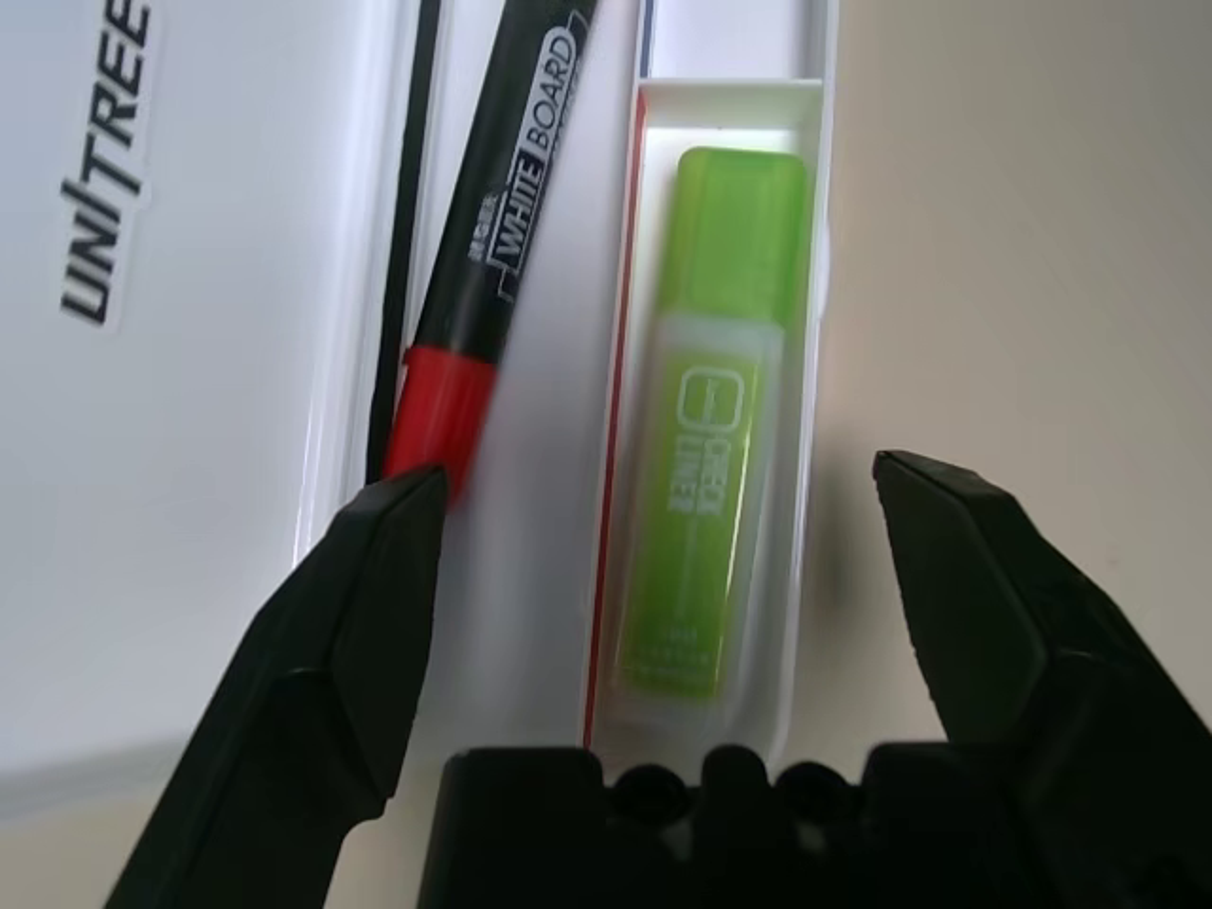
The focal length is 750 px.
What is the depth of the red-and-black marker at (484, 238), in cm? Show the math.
Actual span ≈ 1.7 cm
Opposite edges: (445, 228), (527, 250)
Span in the image = √((527 − 445)² + (250 − 228)²) = 85 px
Distance = focal length × actual span ÷ span in the image = 750 × 1.7 ÷ 85 = 15.0 cm
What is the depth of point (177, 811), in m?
0.06
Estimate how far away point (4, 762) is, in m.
0.11
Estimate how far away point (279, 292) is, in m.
0.14
